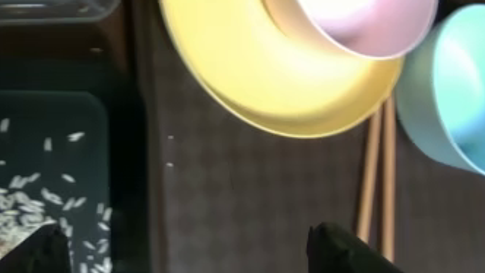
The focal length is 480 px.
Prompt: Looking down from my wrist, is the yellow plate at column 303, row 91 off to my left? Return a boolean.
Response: False

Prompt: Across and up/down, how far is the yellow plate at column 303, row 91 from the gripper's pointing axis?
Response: 7.9 cm to the right and 7.3 cm down

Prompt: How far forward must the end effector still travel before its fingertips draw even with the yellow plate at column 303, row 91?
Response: 20.9 cm

